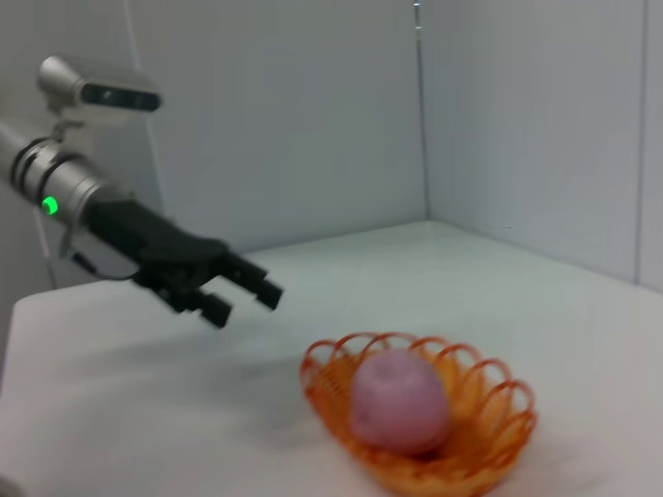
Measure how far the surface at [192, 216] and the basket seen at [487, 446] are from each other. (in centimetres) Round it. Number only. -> 60
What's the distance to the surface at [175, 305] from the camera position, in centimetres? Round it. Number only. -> 49
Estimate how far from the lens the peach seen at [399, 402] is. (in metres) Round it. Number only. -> 0.35
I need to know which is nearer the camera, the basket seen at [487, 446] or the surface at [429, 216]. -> basket seen at [487, 446]
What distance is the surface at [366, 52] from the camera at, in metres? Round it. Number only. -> 0.90
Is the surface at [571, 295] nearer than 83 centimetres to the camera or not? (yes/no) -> yes
